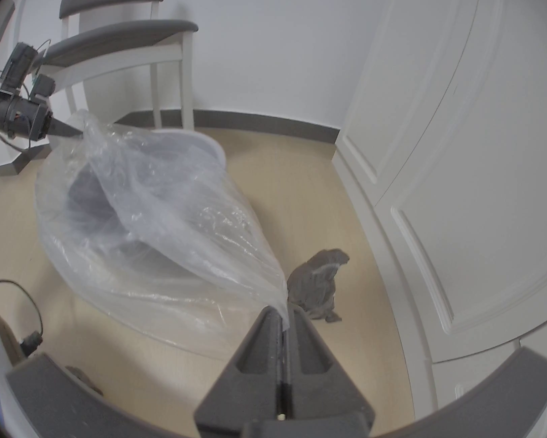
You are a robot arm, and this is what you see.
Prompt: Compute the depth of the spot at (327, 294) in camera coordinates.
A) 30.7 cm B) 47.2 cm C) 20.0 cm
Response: C

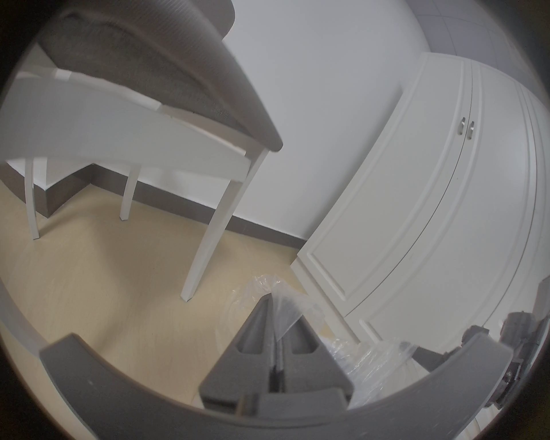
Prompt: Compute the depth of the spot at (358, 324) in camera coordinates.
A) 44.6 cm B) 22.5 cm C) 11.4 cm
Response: A

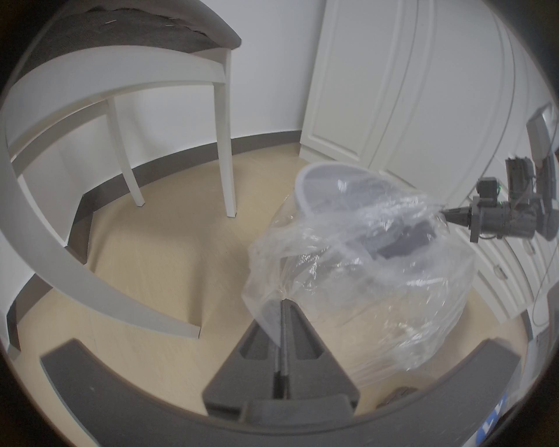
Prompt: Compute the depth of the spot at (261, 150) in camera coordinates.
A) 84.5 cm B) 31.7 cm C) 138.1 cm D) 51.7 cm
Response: A

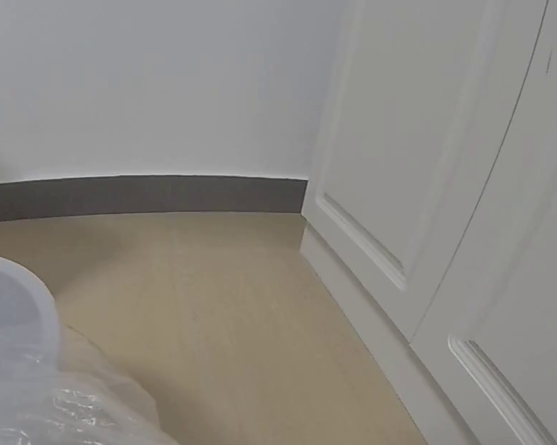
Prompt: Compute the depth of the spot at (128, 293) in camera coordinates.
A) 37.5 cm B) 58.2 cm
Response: B

